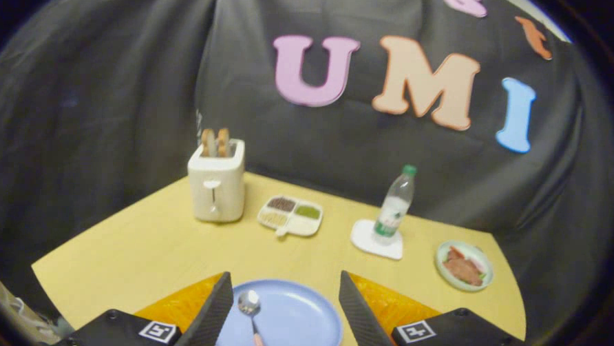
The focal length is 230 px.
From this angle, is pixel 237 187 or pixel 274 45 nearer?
pixel 237 187

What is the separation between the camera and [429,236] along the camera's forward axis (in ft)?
1.898

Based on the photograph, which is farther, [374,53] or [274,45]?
[274,45]

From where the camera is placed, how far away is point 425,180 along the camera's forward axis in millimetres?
696

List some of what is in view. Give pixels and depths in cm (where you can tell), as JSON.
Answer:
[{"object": "yellow table", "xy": [144, 254], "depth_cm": 36.3}, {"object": "spoon", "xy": [255, 330], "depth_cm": 25.4}, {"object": "cream toaster", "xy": [217, 182], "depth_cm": 47.7}, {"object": "white coaster", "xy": [370, 245], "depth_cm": 51.5}, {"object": "small divided dish", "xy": [290, 215], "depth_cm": 58.8}, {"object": "clear bottle", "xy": [396, 206]}]

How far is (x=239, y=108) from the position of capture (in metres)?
0.833

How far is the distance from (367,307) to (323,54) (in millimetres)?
796

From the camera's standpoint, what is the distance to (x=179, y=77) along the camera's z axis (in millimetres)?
761

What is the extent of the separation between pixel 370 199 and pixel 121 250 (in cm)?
78.6

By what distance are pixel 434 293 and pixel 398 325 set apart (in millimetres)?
435

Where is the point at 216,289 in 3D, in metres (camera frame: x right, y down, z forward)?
(-0.051, 0.076, 0.105)

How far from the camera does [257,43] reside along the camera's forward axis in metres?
0.719

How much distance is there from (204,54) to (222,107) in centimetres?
31.7

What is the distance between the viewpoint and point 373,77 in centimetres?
65.1

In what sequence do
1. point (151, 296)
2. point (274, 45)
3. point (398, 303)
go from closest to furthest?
point (398, 303)
point (151, 296)
point (274, 45)

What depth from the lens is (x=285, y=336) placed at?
25.3cm

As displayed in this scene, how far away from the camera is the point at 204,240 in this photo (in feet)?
1.482

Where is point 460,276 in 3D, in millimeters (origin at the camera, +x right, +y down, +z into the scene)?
(362, 261, 376)
